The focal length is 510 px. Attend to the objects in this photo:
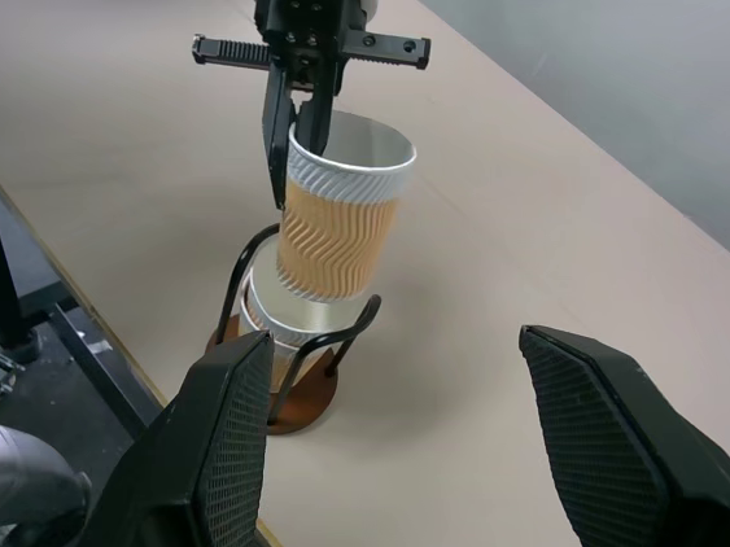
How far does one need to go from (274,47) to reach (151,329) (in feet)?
0.75

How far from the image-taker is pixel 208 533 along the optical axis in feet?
0.20

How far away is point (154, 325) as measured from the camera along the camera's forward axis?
0.38 meters

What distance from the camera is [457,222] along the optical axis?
0.59 meters

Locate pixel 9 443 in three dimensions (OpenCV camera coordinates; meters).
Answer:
(-0.349, 0.168, 0.485)

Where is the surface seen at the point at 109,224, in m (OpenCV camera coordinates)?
(-0.215, -0.040, 0.422)

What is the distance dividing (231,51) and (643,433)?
269 millimetres

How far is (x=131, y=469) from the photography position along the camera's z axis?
0.198 ft

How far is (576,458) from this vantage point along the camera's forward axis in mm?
82

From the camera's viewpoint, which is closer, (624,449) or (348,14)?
(624,449)

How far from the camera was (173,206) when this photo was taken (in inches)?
17.94

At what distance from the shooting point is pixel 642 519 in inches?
2.55

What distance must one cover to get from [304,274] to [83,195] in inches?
10.55

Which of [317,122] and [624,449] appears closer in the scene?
[624,449]

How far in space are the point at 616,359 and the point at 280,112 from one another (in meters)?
0.22

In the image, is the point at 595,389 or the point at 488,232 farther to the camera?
the point at 488,232

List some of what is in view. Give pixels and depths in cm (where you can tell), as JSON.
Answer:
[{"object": "paper cup", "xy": [335, 224], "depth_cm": 25.1}, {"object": "wire cup holder", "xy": [300, 364]}, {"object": "seated cup", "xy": [275, 327]}]

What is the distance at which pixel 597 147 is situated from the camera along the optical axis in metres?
0.87
